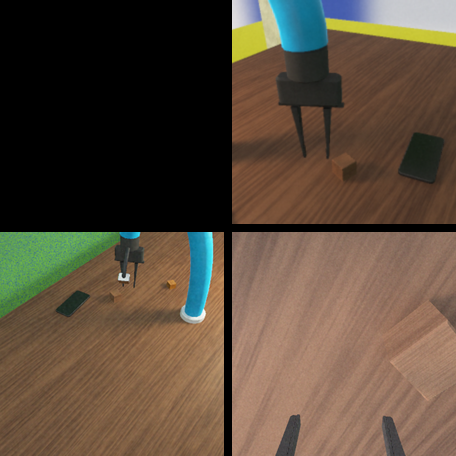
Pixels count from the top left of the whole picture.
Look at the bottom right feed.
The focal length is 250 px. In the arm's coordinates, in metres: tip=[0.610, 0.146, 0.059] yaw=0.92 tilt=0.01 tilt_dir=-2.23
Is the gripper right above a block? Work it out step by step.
Block: pixel (429, 351)
Where the gripper would land: (343, 361)
Error right in the image ≈ 0.044 m
Error up in the image ≈ 0.027 m
Image right, in the arm's axes = (cos(yaw), sin(yaw)) = (cos(0.92), sin(0.92)) = (0.606, 0.796)
Image up, in the arm's axes = (-sin(yaw), cos(yaw)) = (-0.796, 0.606)
Move = error right · image right + error up · image up = 0.044 · (0.606, 0.796) + 0.027 · (-0.796, 0.606) = (0.005, 0.051) m
New position = tip + move = (0.610, 0.146) + (0.005, 0.051) = (0.615, 0.197) m
Distance to move = √(0.005² + 0.051²) = 0.051 m
Lined up (within 0.02 m)? 0.051 ≥ 0.02, so no
